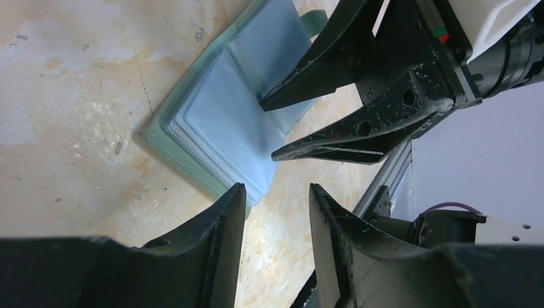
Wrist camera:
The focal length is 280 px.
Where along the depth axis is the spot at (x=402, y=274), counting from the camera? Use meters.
The camera is 0.045 m from the spot at (x=402, y=274).
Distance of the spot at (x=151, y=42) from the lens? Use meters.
Looks like 0.152 m.
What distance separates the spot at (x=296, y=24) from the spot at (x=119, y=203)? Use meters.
About 0.185 m.
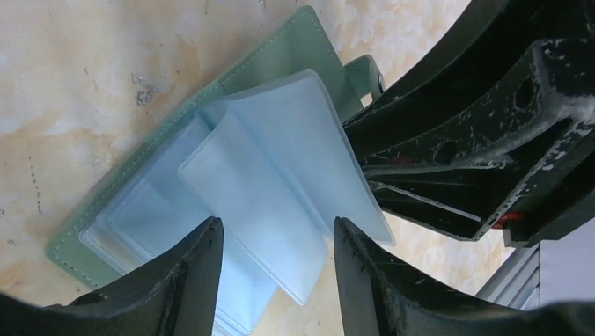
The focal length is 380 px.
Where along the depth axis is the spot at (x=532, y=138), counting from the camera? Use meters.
The camera is 0.111 m from the spot at (x=532, y=138).
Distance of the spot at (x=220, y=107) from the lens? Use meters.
Looks like 0.158 m.
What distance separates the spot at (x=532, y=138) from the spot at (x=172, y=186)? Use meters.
About 0.129 m.
